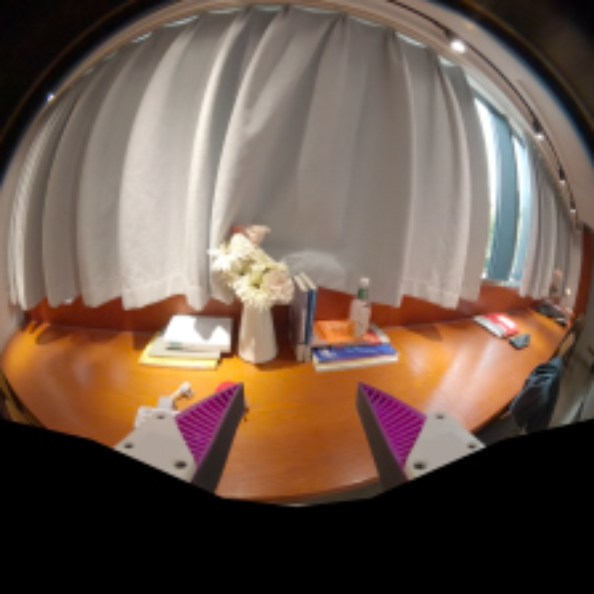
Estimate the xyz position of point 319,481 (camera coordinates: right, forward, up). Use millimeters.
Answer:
(42, 336, -356)

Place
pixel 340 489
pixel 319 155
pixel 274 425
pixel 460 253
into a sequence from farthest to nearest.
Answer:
pixel 460 253
pixel 319 155
pixel 274 425
pixel 340 489

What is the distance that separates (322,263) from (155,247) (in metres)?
0.564

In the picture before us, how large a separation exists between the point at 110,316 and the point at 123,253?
411 millimetres

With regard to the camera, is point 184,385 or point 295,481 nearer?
point 295,481

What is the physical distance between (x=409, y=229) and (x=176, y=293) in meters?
0.805

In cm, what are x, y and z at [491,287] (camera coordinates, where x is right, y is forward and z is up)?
(115.6, 100.6, 5.1)

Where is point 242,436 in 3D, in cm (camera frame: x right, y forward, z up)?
(-12.2, 43.7, -31.0)

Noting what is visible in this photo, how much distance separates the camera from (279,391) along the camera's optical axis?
0.588 m

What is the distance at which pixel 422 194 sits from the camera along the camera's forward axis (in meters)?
0.717

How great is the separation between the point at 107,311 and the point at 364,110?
4.209ft

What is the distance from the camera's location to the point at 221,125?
19.40 inches

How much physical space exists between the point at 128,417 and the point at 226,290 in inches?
18.19

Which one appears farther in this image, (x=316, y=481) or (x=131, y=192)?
(x=131, y=192)

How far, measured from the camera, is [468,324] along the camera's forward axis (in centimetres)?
97.2

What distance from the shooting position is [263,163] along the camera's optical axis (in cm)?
63.1

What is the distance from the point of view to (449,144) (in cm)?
60.1

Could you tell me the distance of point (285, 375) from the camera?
25.70 inches

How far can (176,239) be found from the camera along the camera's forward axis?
0.672 metres

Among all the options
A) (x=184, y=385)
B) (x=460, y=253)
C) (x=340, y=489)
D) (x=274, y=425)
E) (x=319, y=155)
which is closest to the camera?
(x=340, y=489)

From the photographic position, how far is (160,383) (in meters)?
0.549

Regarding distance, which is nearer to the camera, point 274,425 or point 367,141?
point 274,425

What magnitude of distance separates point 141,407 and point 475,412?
0.925 metres
